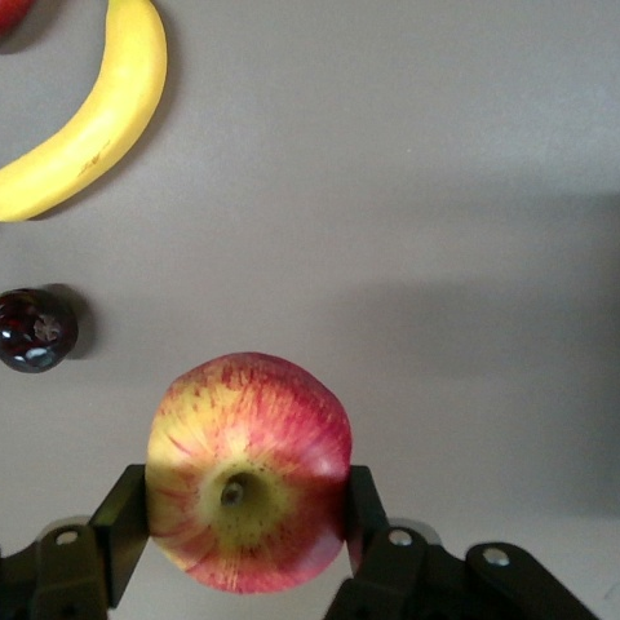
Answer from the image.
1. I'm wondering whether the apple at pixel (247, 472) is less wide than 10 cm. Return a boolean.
True
